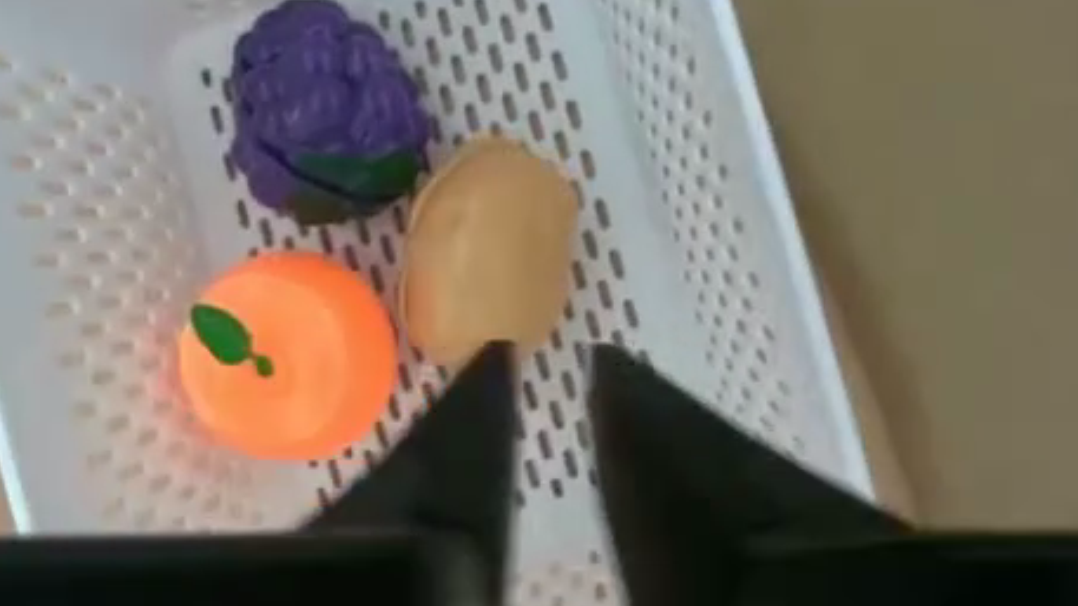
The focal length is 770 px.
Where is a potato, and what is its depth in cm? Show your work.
Pixel: (487, 253)
Edge pixels: (405, 244), (571, 260)
Apparent span = sqrt((571 - 405)^2 + (260 - 244)^2) = 167 px
Physical span: about 4.1 cm
Distance from the camera = focal length * physical span / apparent span = 770 * 4.1 / 167 = 18.9 cm
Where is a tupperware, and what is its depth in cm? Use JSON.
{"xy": [720, 267], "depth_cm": 15.6}
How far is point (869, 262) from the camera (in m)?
0.20
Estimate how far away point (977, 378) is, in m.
0.20
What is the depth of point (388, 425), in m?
0.22
